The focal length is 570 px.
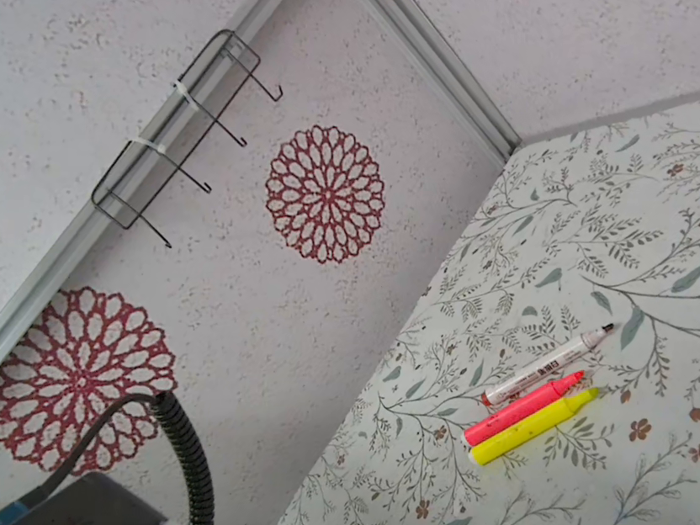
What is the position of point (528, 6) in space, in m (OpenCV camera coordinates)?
(0.208, -0.270, 0.671)

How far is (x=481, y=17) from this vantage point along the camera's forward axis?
2.405ft

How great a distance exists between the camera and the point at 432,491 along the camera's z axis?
1.630ft

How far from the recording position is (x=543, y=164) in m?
0.72

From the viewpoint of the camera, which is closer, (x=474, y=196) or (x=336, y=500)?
(x=336, y=500)

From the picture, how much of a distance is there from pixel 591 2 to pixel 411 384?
0.43 metres

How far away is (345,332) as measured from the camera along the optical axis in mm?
798

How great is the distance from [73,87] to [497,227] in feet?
1.68

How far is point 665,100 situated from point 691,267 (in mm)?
265

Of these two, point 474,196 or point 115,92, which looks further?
point 474,196

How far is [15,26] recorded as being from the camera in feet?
2.14

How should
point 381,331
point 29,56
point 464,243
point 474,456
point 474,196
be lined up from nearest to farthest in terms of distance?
point 474,456
point 29,56
point 464,243
point 381,331
point 474,196

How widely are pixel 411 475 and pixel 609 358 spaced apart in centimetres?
21.8

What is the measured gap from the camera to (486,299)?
63.0 centimetres

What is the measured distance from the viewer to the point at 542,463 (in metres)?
0.42

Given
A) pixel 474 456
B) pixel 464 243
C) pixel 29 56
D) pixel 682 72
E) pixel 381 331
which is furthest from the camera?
pixel 381 331

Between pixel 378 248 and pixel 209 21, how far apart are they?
337 millimetres

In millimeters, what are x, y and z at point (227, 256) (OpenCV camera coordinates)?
(-152, -3, 734)

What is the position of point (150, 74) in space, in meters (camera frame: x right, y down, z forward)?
(-0.228, -0.199, 0.701)

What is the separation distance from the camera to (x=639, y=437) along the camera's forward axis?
369mm

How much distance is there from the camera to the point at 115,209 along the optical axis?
66.0 cm

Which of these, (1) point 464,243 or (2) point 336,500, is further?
(1) point 464,243

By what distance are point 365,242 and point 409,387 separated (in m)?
0.24
